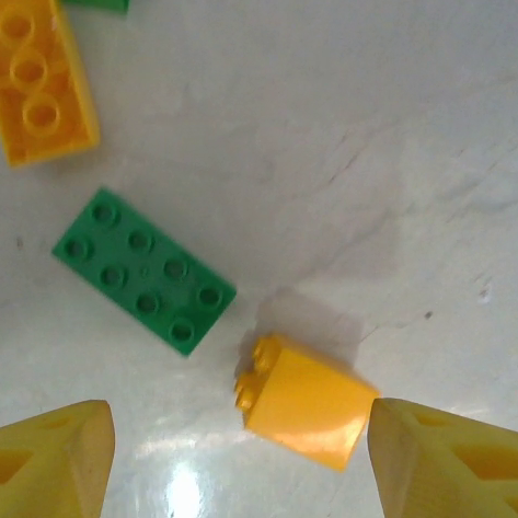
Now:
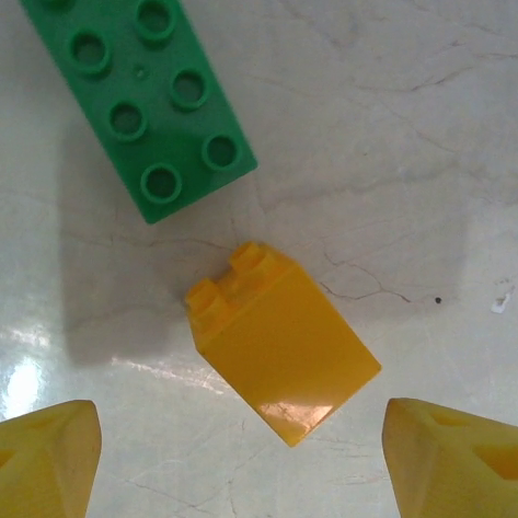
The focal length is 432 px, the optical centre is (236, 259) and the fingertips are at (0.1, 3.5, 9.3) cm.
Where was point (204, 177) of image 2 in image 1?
[205, 316]
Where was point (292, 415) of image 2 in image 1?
[330, 449]
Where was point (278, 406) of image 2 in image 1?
[317, 446]
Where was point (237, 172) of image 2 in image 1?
[223, 304]
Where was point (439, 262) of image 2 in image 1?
[414, 286]
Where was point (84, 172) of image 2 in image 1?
[140, 336]
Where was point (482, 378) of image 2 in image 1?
[501, 359]
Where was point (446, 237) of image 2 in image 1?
[409, 266]
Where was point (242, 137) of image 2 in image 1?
[219, 280]
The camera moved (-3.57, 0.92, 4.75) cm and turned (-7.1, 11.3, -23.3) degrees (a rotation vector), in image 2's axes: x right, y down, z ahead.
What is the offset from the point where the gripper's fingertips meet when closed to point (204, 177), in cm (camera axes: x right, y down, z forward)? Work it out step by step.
Match in image 1: (205, 316)
Lens distortion: small
With the camera's turn undone = (205, 316) rotated by (7.1, -11.3, 23.3) degrees = (110, 230)
Disparity in x = 110 - 204 = -94 px
Pixels from centre = 110 - 236 = -126 px
Depth = (focal length * move right - pixels from centre * move ahead) / disparity = (432 * (-3.57) - (-126) * 4.75) / (-94) = (-1542.24 - (-598.5)) / (-94) = -943.74 / (-94) = 10.0 cm
Right of the camera = (x - centre x) * depth / focal length = (204 - 236) * 10.0 / 432 = -0.7 cm
Down from the camera = (y - centre y) * depth / focal length = (177 - 259) * 10.0 / 432 = -1.9 cm
Offset = (right, down, depth) - fingertips = (-0.7, -1.9, 10.0) - (0.1, 3.5, 9.3) = (-0.8, -5.4, 0.7) cm
Between the fingers? no
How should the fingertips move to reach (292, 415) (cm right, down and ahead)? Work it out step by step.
Match in image 1: (330, 449)
Lens distortion: small
With the camera's turn undone = (330, 449) rotated by (7.1, -11.3, 23.3) degrees = (176, 392)
Disparity in x = 176 - 292 = -116 px
Pixels from centre = 176 - 236 = -60 px
Depth = (focal length * move right - pixels from centre * move ahead) / disparity = (432 * (-3.57) - (-60) * 4.75) / (-116) = (-1542.24 - (-285)) / (-116) = -1257.24 / (-116) = 10.8 cm
Right of the camera = (x - centre x) * depth / focal length = (292 - 236) * 10.8 / 432 = 1.4 cm
Down from the camera = (y - centre y) * depth / focal length = (415 - 259) * 10.8 / 432 = 3.9 cm
Offset = (right, down, depth) - fingertips = (1.4, 3.9, 10.8) - (0.1, 3.5, 9.3) = (1.3, 0.4, 1.5) cm
Between the fingers? maybe
